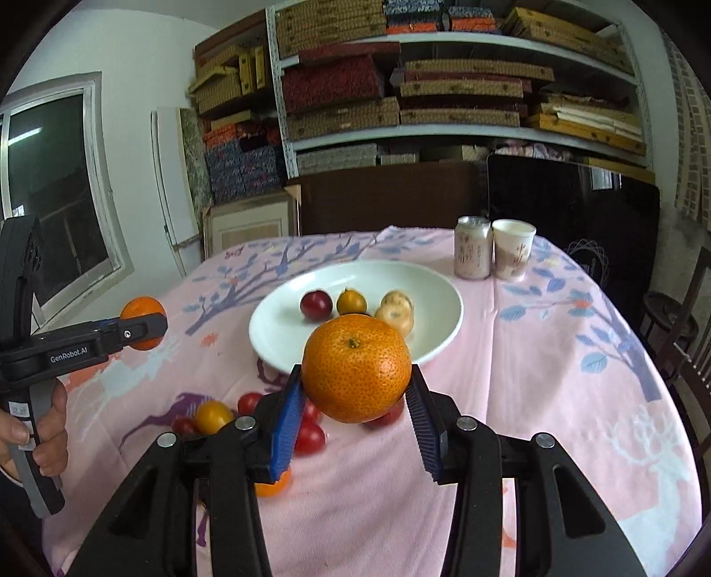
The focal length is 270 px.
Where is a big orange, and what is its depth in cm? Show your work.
Position in the image: (356, 365)
Opposite edges: (304, 350), (406, 388)
Size in pixels = √((406 - 304)² + (388 - 350)²) = 109 px
Actual size ≈ 4.1 cm
Depth = focal length × actual size / size in pixels = 270 × 4.1 / 109 = 10.2 cm
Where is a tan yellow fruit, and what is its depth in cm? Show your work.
Position in the image: (398, 315)
Opposite edges: (382, 305), (412, 327)
Size in pixels = √((412 - 382)² + (327 - 305)²) = 37 px
Actual size ≈ 4.0 cm
Depth = focal length × actual size / size in pixels = 270 × 4.0 / 37 = 29.2 cm
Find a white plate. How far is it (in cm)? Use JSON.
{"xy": [280, 331], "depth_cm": 33.6}
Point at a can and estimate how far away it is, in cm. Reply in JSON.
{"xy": [472, 233], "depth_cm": 37.6}
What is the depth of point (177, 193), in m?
1.218
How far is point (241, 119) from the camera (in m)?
1.245
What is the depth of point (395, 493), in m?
0.158
